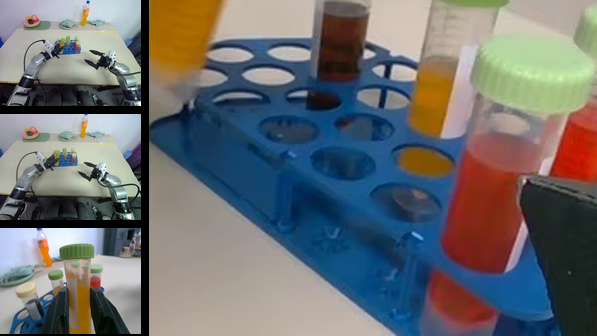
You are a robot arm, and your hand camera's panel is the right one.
Input: Is it more than 400 mm from the camera to point (530, 168)? True or false?
Output: false
Input: How far away does point (284, 56) sit from the point where this was shot?
Output: ~428 mm
Input: From where the camera sits, does point (244, 182) lie nearer than point (556, 247)? True or false?
Output: false
